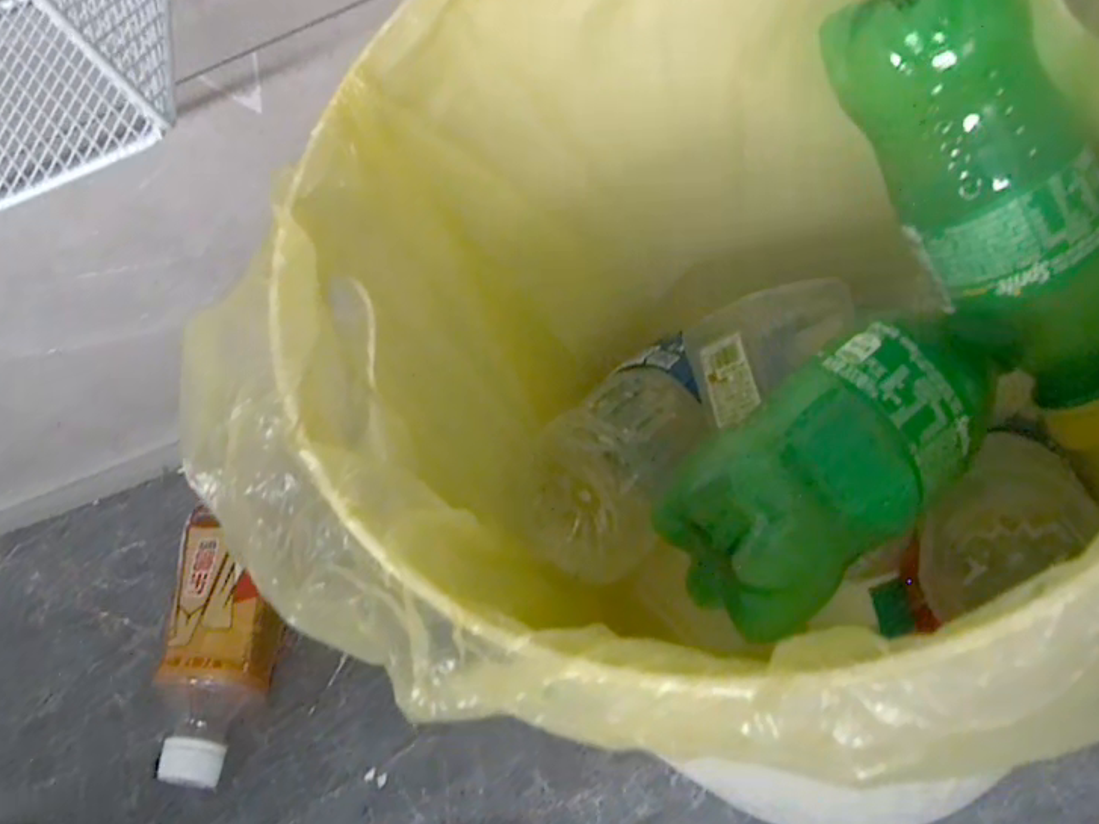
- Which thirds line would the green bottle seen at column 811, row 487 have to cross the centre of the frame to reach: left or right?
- left
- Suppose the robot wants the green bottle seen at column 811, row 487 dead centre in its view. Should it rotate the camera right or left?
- right
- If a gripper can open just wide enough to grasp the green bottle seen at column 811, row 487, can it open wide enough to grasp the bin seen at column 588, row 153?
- no
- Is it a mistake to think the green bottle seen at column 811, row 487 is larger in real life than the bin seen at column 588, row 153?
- yes
